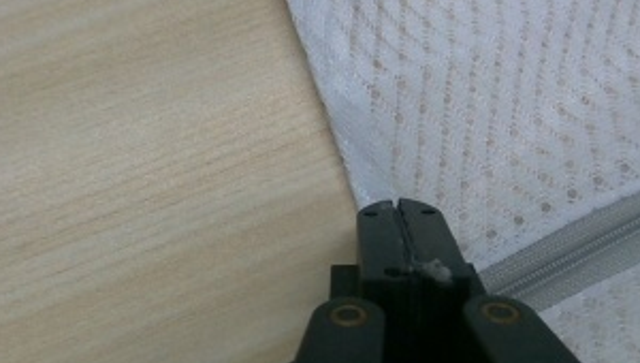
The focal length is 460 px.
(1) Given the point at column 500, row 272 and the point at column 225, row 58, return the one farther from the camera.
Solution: the point at column 225, row 58
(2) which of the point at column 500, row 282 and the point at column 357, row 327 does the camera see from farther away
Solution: the point at column 500, row 282
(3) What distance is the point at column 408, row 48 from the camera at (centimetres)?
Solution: 12.5cm
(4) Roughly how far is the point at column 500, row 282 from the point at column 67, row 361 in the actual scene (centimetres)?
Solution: 10.0cm
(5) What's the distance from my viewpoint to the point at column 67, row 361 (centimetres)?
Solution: 10.9cm
